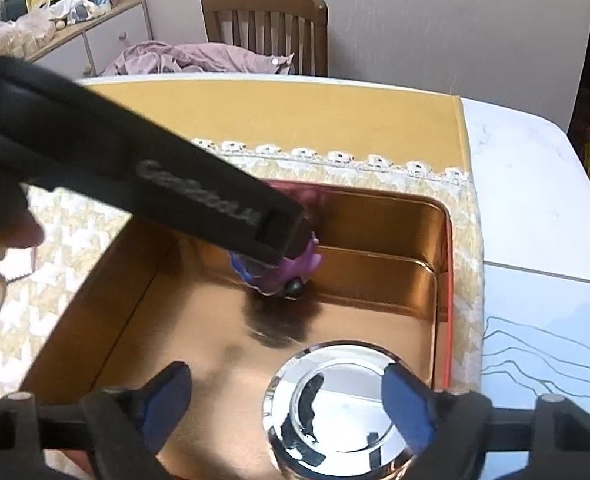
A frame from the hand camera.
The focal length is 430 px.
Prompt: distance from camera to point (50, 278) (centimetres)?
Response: About 30.4 cm

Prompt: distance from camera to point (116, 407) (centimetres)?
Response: About 8.2 cm

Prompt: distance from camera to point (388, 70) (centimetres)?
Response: About 114.9 cm

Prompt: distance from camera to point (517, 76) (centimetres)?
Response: About 104.1 cm

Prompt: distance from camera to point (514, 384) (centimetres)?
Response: About 22.0 cm

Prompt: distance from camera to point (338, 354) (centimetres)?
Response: About 20.3 cm

